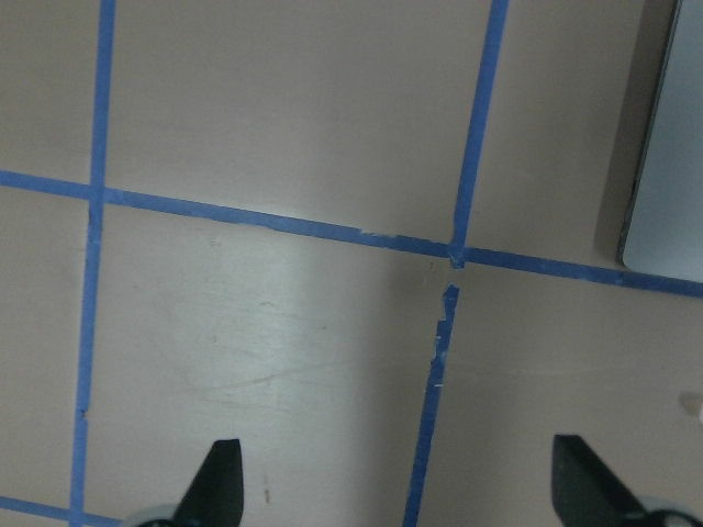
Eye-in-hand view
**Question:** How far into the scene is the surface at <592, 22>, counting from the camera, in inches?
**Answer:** 11.9 inches

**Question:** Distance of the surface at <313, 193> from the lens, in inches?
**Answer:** 12.9 inches

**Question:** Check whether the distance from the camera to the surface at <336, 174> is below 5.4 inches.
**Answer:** no

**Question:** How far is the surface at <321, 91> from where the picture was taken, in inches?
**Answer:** 12.5 inches

